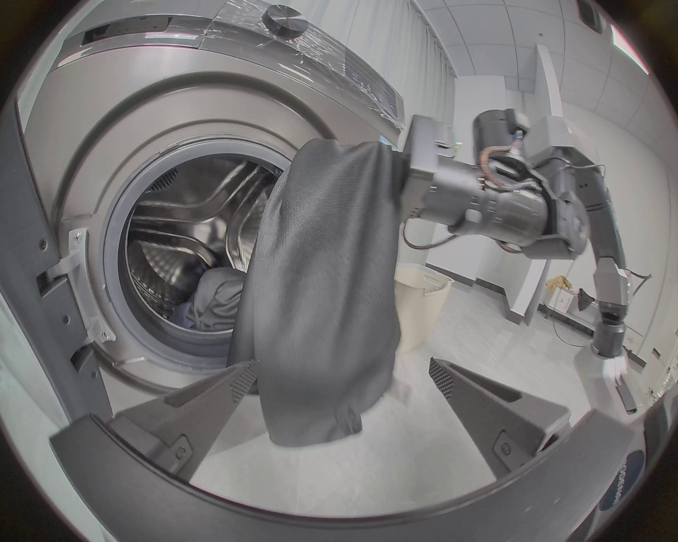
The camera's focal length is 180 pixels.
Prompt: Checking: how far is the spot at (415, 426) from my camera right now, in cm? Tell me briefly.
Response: The spot at (415, 426) has a depth from the camera of 44.7 centimeters.

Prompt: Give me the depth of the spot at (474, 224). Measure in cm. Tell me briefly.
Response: Looking through the camera, the spot at (474, 224) is about 11.9 centimeters away.

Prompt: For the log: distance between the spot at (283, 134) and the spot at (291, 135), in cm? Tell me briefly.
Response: Straight-line distance, the spot at (283, 134) to the spot at (291, 135): 1.2 centimeters.

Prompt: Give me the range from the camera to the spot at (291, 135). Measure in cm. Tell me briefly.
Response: The z-distance from the camera to the spot at (291, 135) is 20.2 centimeters.

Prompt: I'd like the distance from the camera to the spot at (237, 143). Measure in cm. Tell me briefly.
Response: The spot at (237, 143) lies at roughly 16.0 centimeters from the camera.

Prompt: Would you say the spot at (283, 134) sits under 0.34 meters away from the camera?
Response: Yep.

